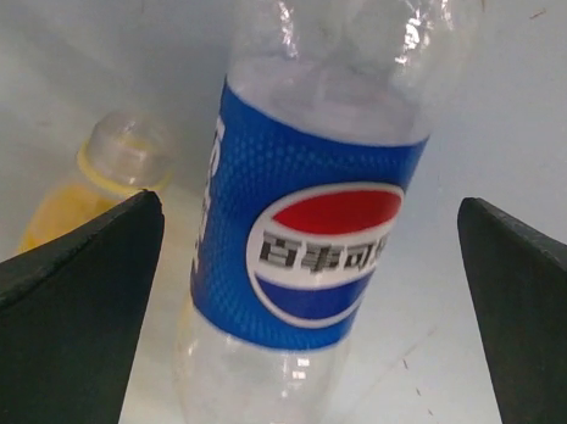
How far are the tips of the gripper jaws from the blue Pepsi label near (305, 190)? (in cm)
Answer:
1.2 cm
What direction, left or right, puts the gripper in line with the yellow-orange bottle near (122, 162)?
Answer:
left
What's the approach-axis offset to the yellow-orange bottle near (122, 162) from the fingertips? (in cm)
Answer:
2.3 cm
